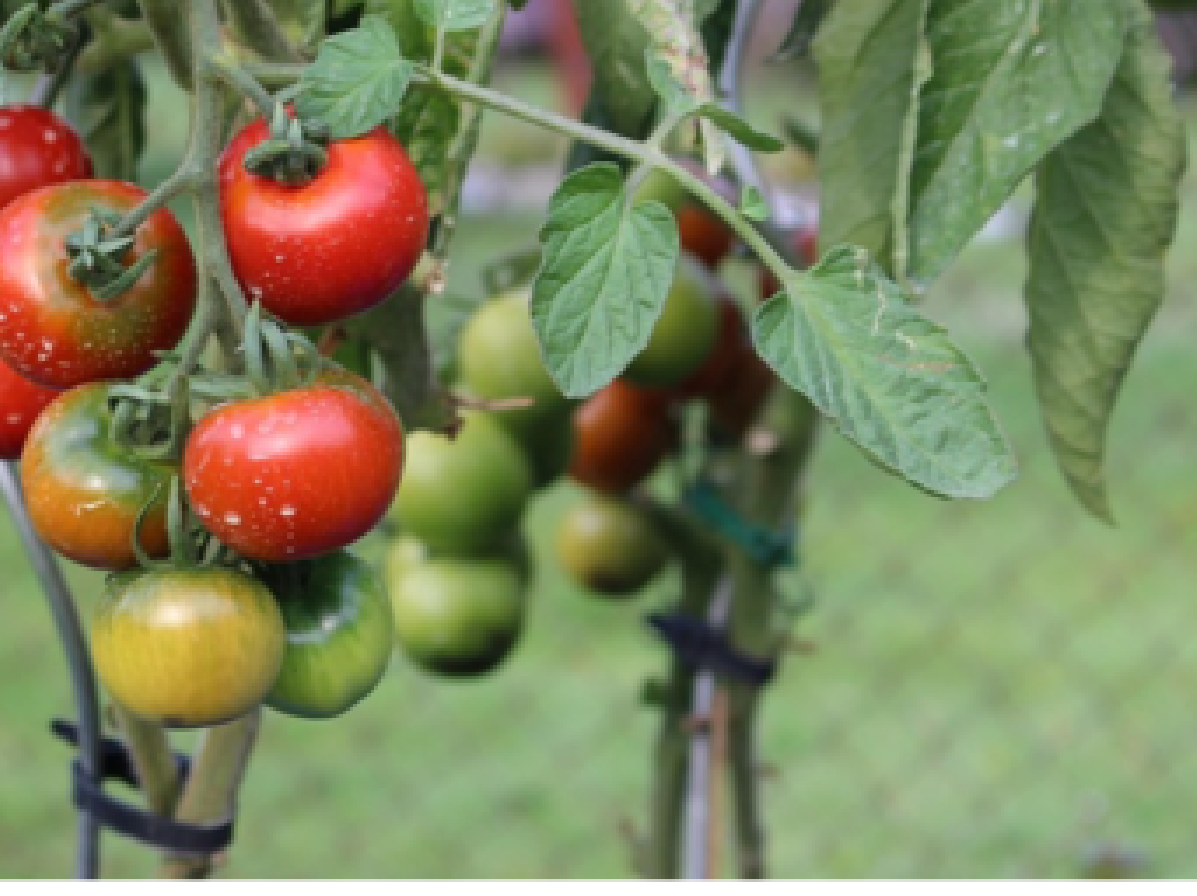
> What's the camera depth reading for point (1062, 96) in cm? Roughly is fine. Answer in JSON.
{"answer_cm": 94}
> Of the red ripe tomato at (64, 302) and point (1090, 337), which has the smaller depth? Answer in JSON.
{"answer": "red ripe tomato at (64, 302)"}
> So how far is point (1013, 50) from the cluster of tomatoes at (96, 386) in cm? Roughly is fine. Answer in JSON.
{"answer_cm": 32}
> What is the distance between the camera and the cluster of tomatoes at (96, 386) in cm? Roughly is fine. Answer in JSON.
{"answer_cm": 83}
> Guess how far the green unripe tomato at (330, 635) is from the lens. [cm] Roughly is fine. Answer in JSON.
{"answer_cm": 85}
